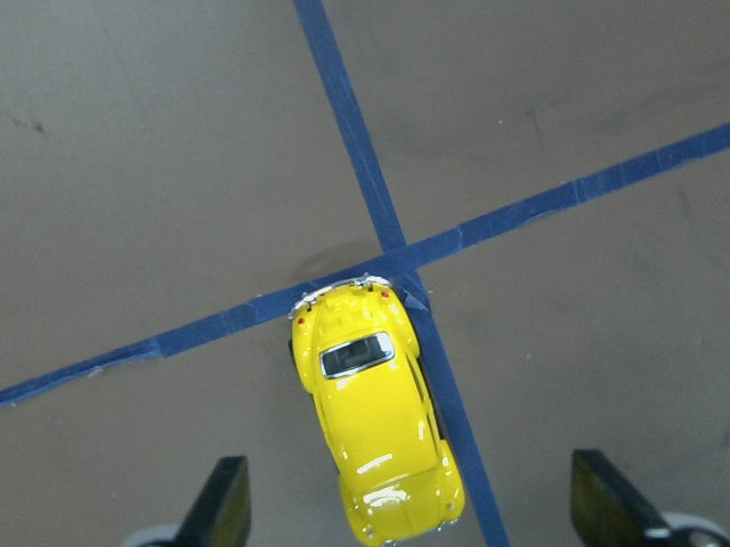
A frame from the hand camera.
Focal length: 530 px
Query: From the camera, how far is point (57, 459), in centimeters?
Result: 21.5 cm
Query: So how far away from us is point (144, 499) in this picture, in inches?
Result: 8.7 in
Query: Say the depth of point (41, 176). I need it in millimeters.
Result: 198 mm
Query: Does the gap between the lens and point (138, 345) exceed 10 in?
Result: No
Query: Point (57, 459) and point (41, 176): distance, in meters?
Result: 0.115 m
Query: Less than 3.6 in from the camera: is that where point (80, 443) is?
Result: No
